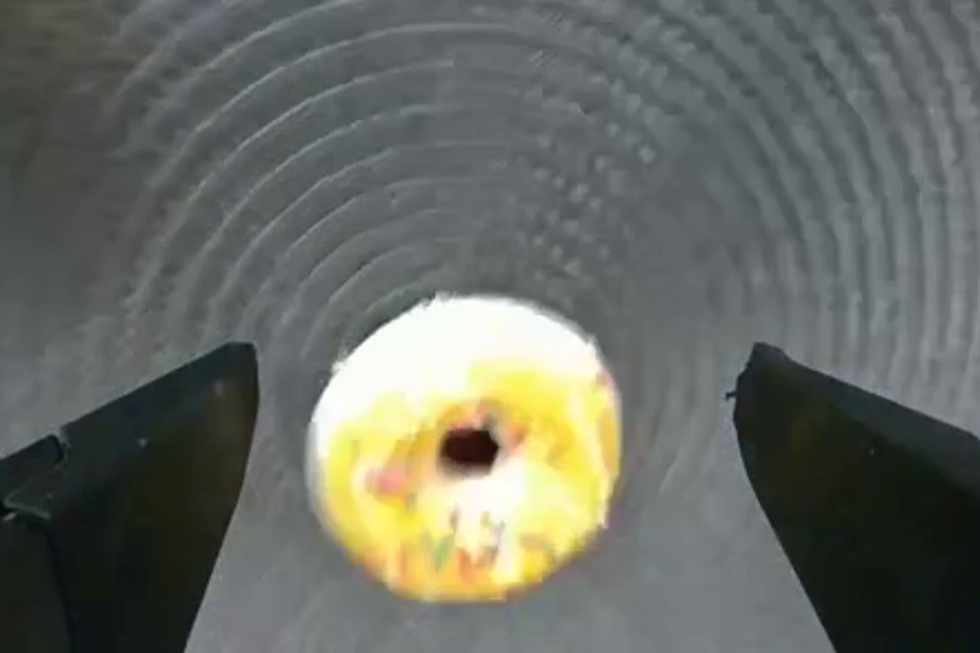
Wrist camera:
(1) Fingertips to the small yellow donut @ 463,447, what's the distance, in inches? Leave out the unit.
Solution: 0.6
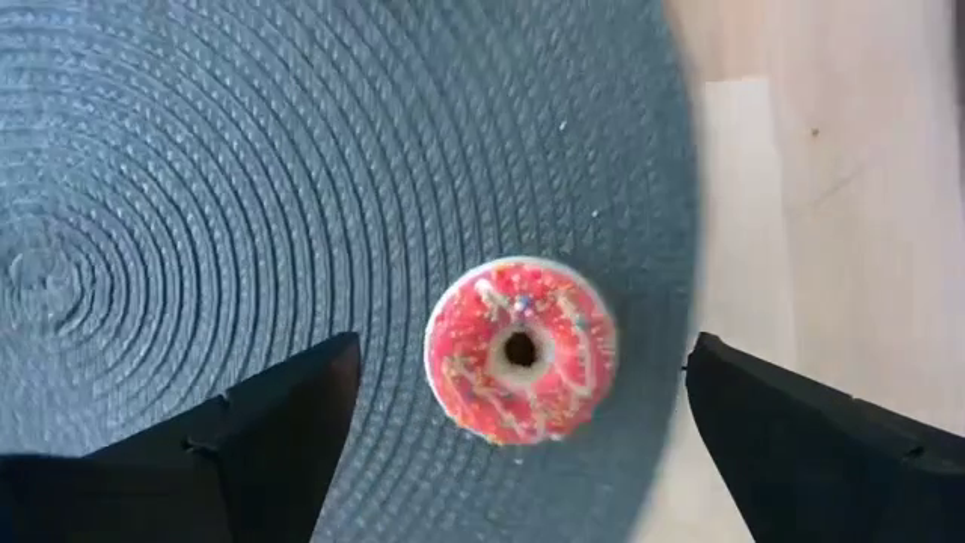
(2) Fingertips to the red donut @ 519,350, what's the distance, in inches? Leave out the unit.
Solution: 0.3
